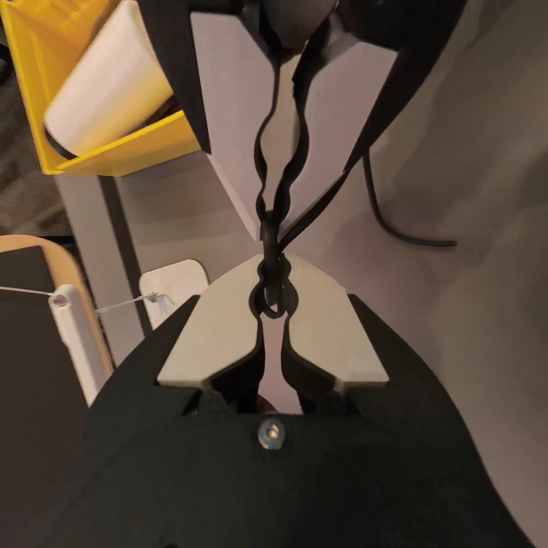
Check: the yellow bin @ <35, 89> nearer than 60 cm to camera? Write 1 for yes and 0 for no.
1
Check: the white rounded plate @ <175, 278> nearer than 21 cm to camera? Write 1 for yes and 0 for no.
0
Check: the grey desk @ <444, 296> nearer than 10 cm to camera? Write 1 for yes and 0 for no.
0
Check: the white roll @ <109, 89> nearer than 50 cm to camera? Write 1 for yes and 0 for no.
1
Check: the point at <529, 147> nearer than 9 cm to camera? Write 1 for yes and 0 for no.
0
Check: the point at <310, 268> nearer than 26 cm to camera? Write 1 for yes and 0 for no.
1
